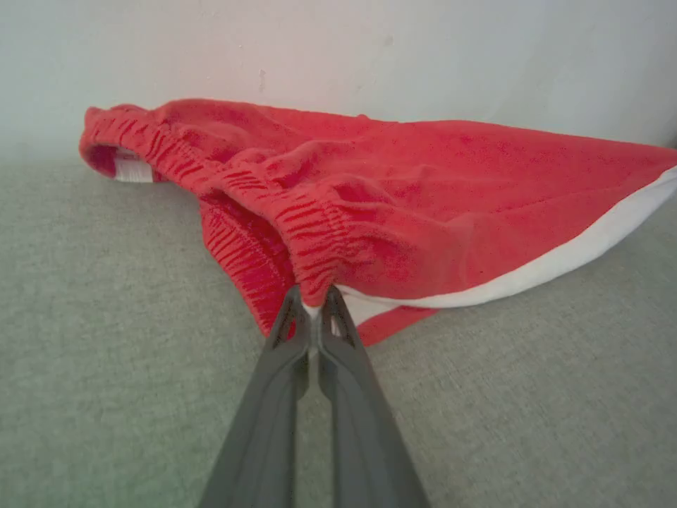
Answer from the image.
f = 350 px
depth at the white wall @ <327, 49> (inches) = 14
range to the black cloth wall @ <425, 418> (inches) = not in frame
